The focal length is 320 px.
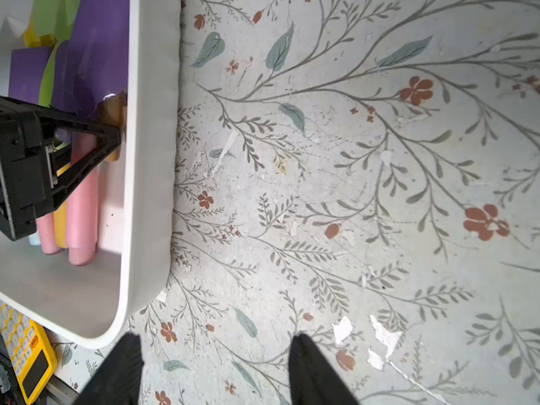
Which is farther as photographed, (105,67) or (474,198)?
(105,67)

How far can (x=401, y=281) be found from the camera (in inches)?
8.47

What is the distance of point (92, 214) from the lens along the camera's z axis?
0.941 feet

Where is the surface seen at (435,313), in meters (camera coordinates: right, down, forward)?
(0.092, 0.058, 0.211)

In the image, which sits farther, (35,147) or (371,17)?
(371,17)

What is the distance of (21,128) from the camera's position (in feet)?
0.51

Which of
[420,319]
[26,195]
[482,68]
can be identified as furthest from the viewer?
[420,319]

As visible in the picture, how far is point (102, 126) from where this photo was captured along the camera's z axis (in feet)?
0.73

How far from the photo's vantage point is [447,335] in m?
0.21

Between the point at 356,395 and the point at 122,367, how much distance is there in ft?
0.64

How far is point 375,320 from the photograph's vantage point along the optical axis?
22.4cm

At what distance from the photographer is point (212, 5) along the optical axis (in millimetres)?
239

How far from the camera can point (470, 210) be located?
0.647 ft

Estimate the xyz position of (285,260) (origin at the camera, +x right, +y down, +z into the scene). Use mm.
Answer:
(9, 38, 242)

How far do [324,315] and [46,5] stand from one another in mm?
351

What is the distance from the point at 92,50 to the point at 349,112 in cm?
20.6

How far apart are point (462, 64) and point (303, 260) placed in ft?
0.47

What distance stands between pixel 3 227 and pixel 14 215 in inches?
0.66

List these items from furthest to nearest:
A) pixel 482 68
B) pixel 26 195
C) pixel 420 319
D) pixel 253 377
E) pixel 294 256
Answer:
pixel 253 377 > pixel 294 256 > pixel 420 319 > pixel 482 68 > pixel 26 195

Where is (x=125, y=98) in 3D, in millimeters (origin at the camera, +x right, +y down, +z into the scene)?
(-118, -79, 240)

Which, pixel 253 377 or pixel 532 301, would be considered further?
pixel 253 377

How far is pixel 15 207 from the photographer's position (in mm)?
161

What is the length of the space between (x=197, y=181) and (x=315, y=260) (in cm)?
10.9
